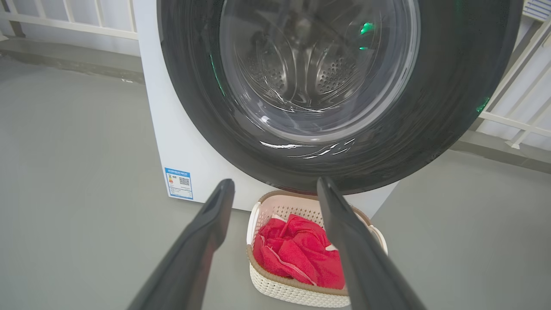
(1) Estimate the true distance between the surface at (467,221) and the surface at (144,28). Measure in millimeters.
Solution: 1273
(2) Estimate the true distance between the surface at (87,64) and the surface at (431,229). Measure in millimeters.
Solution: 1715
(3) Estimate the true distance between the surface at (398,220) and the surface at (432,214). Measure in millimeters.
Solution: 208
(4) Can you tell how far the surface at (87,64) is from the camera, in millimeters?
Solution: 994
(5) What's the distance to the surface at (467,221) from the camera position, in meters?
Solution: 0.877
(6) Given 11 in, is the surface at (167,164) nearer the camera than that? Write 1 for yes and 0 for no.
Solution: 0
